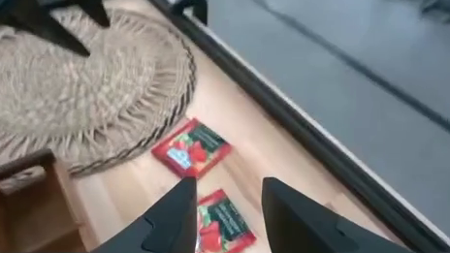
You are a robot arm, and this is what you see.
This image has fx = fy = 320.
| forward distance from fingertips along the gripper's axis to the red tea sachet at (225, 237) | 6.1in |
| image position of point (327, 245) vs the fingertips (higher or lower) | Lower |
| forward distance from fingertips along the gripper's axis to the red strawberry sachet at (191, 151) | 9.6in |
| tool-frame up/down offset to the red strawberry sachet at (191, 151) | Down: 3.7in |
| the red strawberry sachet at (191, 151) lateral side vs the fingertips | Left |
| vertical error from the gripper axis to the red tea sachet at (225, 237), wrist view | Down: 5.7in |
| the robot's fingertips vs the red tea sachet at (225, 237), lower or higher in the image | Higher |
